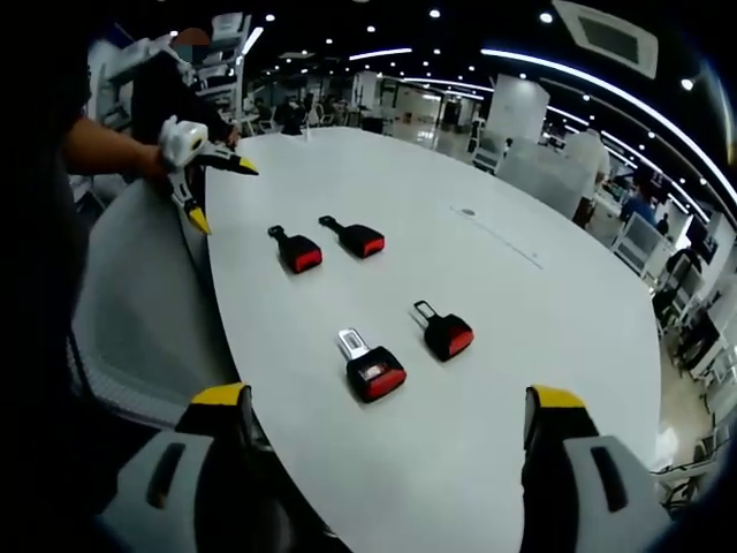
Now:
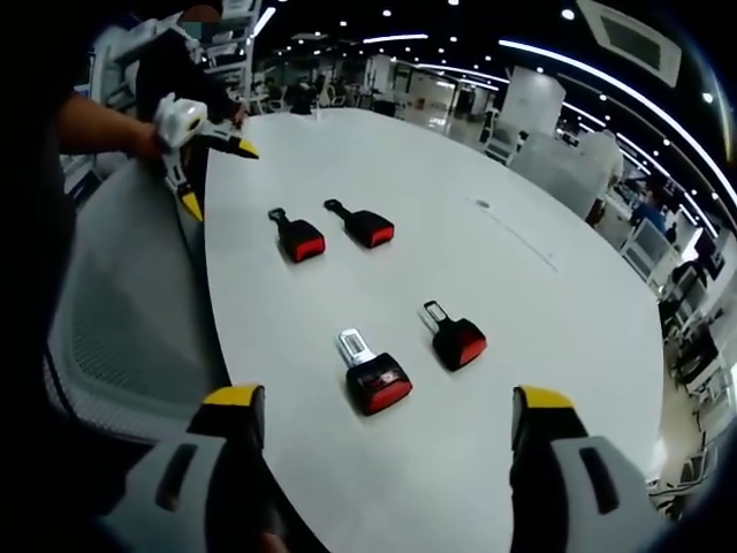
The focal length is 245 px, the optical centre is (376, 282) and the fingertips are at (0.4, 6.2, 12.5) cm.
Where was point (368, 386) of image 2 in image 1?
[366, 376]
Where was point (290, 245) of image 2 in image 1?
[290, 258]
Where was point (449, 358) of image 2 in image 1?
[440, 350]
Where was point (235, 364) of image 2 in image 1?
[243, 363]
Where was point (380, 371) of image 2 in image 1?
[377, 362]
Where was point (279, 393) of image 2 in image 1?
[283, 388]
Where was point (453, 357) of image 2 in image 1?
[443, 349]
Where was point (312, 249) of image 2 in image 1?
[310, 261]
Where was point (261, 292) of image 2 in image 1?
[265, 300]
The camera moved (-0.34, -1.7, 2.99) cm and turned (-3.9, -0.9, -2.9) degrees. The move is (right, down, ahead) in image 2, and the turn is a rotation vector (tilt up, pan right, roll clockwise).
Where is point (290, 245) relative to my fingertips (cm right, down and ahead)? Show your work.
In image 1: (290, 258)
Lens distortion: small
With the camera's turn undone = (290, 258) rotated by (3.9, 0.9, 2.9) degrees = (295, 237)
Parallax in y = 237 - 245 = -8 px, too small to triangulate
Estimated depth ≈ 30.6 cm
Right of the camera ≈ -11.3 cm
Down from the camera ≈ -4.9 cm
From the fingertips = (right, down, depth) - fingertips = (-11.3, -4.9, 30.6) - (0.4, 6.2, 12.5) = (-11.7, -11.1, 18.1) cm
Between the fingers? no
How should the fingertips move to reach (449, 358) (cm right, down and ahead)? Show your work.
In image 1: (440, 350)
Lens distortion: too large to triangulate
Estimated depth ≈ 24.1 cm
Right of the camera ≈ 7.7 cm
Down from the camera ≈ 8.0 cm
From the fingertips = (right, down, depth) - fingertips = (7.7, 8.0, 24.1) - (0.4, 6.2, 12.5) = (7.3, 1.8, 11.6) cm
Between the fingers? no
